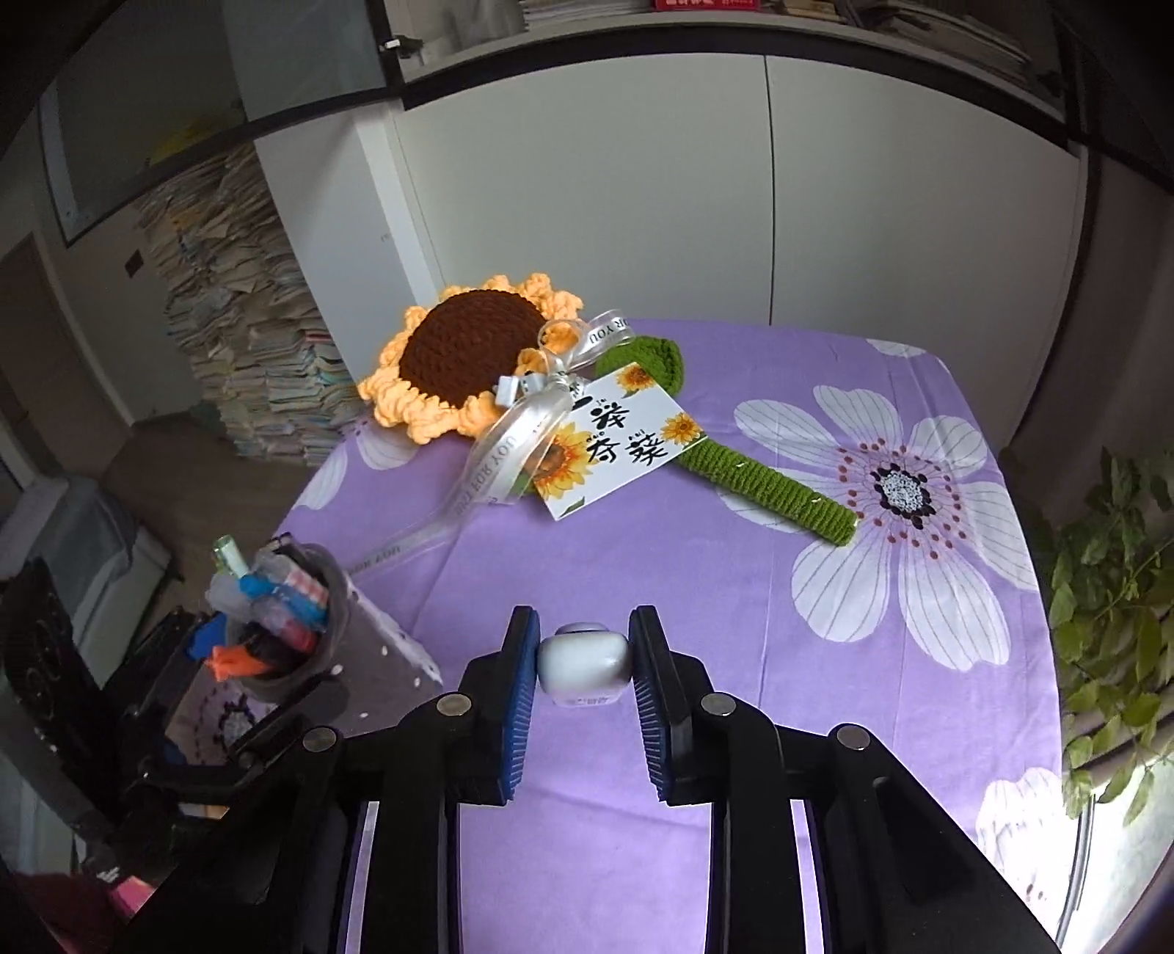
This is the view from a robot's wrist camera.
Prompt: Scanning the image like a line of English text, which would you come to first, the sunflower card near x=625, y=428 or the crocheted sunflower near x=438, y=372?
[A] the sunflower card
[B] the crocheted sunflower
Response: [B] the crocheted sunflower

Prompt: In a horizontally mirrored copy of this shot, the crocheted sunflower sits on which side of the sunflower card near x=625, y=428, right or left?
[A] right
[B] left
Response: [A] right

